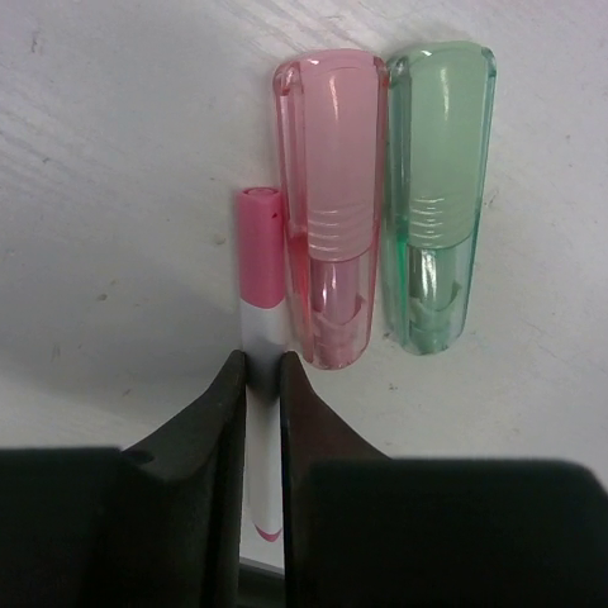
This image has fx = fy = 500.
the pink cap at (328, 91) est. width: 0.9 in
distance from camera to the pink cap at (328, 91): 4.4 in
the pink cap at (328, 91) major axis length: 3.2 in
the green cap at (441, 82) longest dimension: 3.3 in
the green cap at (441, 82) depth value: 4.8 in
